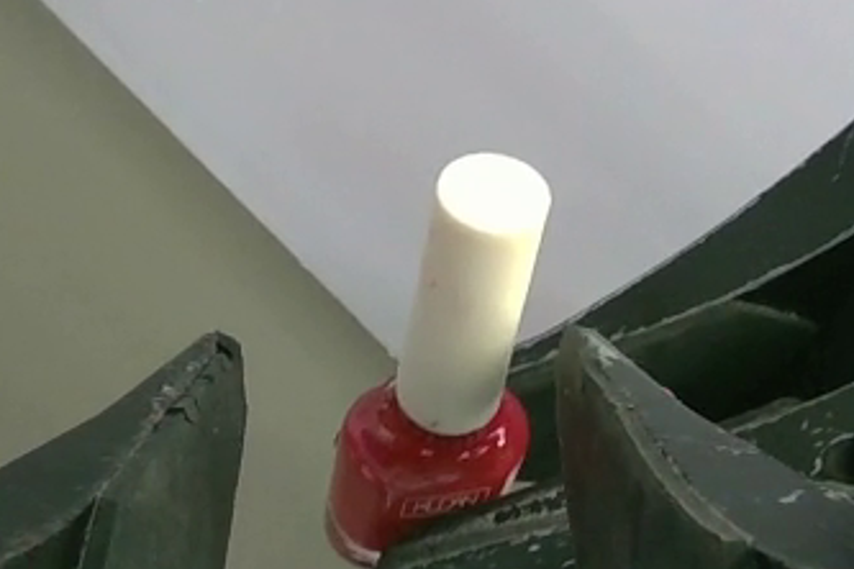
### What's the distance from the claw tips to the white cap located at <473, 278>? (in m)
It measures 0.024m.

